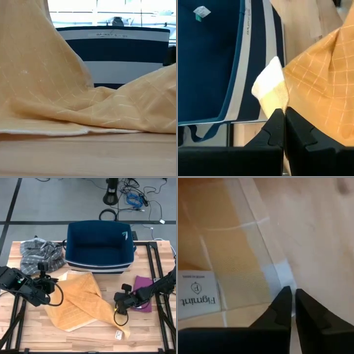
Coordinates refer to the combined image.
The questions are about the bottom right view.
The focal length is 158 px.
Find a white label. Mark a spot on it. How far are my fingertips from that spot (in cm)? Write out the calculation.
Where the fingertips would meet: pixel (293, 293), depth ≈ 10.9 cm
White label: pixel (197, 295), depth ≈ 10.2 cm
Ahead = object depth - fingertip depth = 10.2 - 10.9 = -0.7 cm
Right of the fingertips ≈ -6.3 cm
Down from the fingertips ≈ 0.0 cm
Total distance = √(ahead² + right² + down²) = √((-0.7)² + (-6.3)² + 0.0²) = 6.3 cm
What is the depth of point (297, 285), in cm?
11.1
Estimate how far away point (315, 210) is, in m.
0.11
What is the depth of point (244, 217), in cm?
11.3
